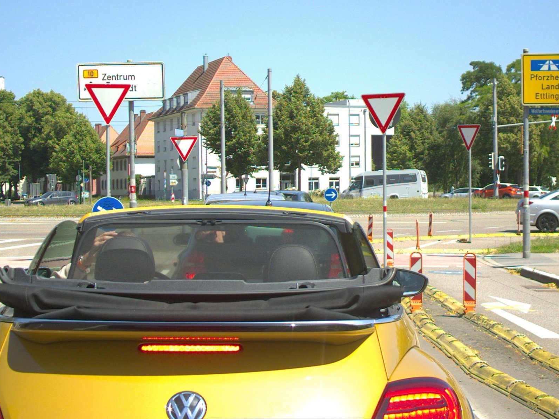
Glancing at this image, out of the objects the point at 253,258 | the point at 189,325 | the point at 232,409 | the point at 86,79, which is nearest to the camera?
the point at 232,409

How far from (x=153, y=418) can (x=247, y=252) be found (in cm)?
140

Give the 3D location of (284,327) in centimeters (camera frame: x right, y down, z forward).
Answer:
(2, 36, 364)

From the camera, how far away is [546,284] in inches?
786

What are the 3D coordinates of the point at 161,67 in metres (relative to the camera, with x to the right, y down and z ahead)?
(-2.51, -3.00, 25.51)

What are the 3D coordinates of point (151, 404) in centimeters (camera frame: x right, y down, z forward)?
(-36, 55, 340)

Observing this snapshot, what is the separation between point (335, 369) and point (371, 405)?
0.48 feet

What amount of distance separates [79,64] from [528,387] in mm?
18010

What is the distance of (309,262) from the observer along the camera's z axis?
4.63m

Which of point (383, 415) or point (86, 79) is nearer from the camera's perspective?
point (383, 415)

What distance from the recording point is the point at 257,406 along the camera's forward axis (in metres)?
3.39

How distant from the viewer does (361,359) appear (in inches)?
141

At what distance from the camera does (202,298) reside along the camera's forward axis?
170 inches

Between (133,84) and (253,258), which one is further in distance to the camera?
(133,84)

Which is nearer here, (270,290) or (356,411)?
(356,411)

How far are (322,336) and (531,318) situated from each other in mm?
11350

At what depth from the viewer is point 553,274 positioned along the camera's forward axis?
2022cm

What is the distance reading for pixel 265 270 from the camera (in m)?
4.64

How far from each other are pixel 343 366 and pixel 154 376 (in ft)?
1.82

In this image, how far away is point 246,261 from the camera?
15.3 feet

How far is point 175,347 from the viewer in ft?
11.5

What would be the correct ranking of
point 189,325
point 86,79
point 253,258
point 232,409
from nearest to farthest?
point 232,409, point 189,325, point 253,258, point 86,79

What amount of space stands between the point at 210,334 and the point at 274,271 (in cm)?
107
